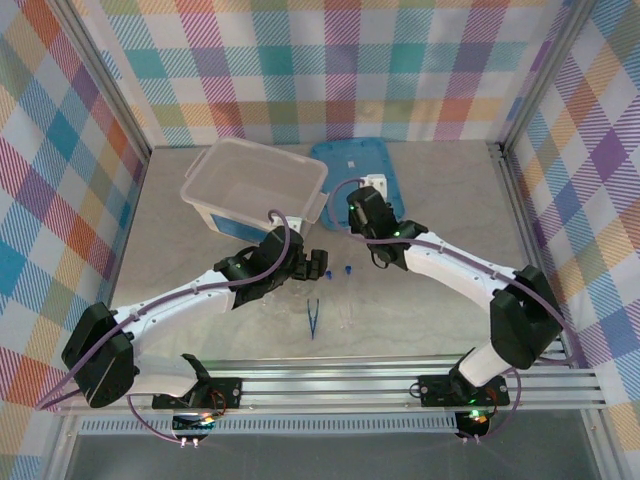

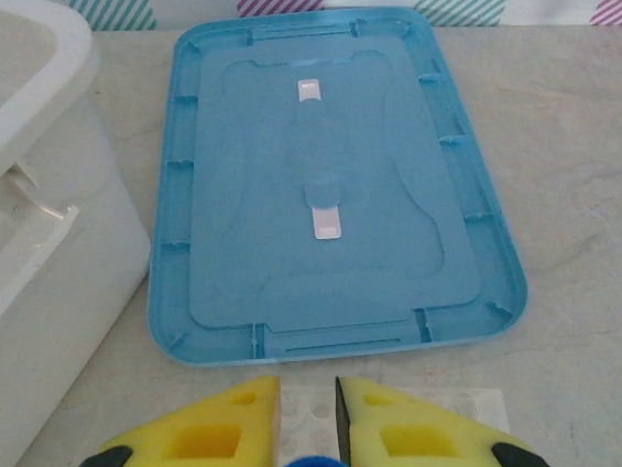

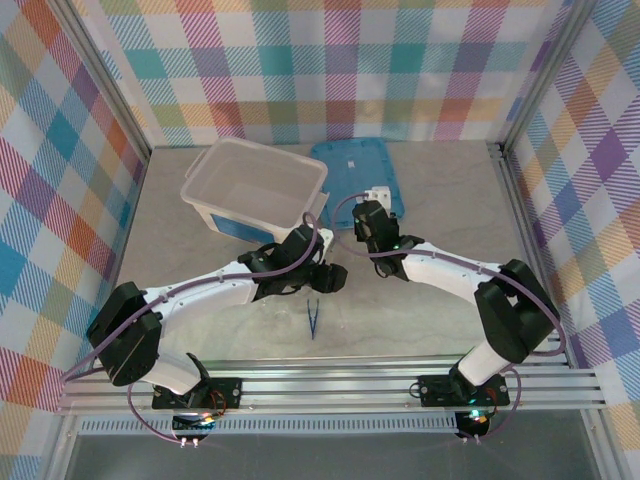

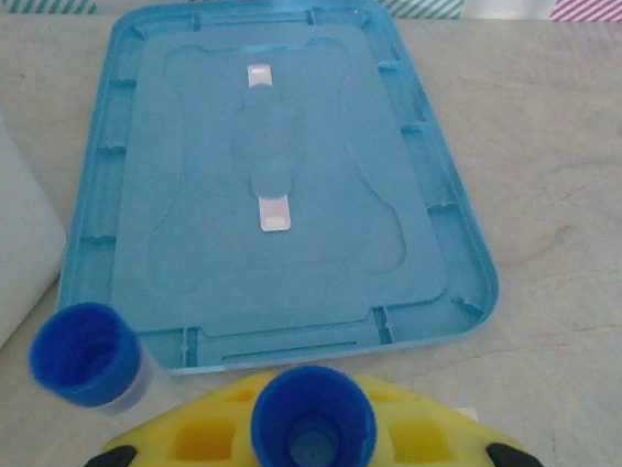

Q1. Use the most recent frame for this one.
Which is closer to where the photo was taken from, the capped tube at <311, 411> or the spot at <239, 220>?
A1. The capped tube at <311, 411>

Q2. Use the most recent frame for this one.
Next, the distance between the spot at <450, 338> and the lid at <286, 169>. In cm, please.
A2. 15 cm

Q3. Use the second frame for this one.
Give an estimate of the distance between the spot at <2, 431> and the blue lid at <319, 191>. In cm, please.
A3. 24 cm

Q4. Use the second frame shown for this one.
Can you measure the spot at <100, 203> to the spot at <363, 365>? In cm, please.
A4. 18 cm

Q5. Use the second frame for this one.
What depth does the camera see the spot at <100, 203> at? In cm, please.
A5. 22 cm

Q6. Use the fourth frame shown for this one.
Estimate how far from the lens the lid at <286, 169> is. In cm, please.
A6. 30 cm

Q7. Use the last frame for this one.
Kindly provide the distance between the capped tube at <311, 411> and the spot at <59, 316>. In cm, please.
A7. 4 cm

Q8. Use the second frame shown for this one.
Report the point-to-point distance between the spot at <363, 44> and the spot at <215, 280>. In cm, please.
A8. 27 cm

